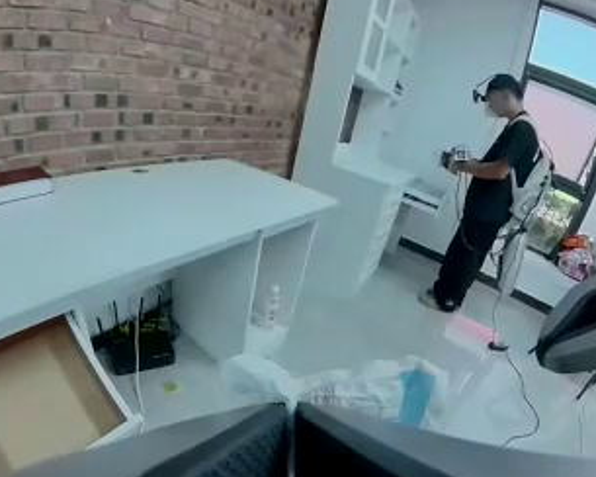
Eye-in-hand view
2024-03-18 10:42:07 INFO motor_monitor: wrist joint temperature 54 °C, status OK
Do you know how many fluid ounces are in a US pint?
16 US fluid ounces

What is the distance between the camera and the person at (x=497, y=186), in feet? Answer in JSON.
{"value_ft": 5.4}

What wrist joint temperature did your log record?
The log recorded a wrist joint temperature of 54 °C.

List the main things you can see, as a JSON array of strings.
["white desk", "open drawer", "black router with antennas", "brick-patterned wall", "white shelving unit", "person in a black cap", "window", "black chair", "cable on the floor", "plastic bag"]

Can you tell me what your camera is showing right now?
I see a bright room with a brick-patterned wall, white desks and shelving, and someone in a cap standing near a window with a device in their hands.

Give me the range from the camera to the surface at (x=366, y=26). [feet] Answer in JSON.
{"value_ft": 5.0}

Tell me the distance from the camera to the surface at (x=153, y=384). [feet] Answer in JSON.
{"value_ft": 3.6}

What is the depth value of the surface at (x=73, y=53), in feet? Answer in JSON.
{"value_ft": 2.4}

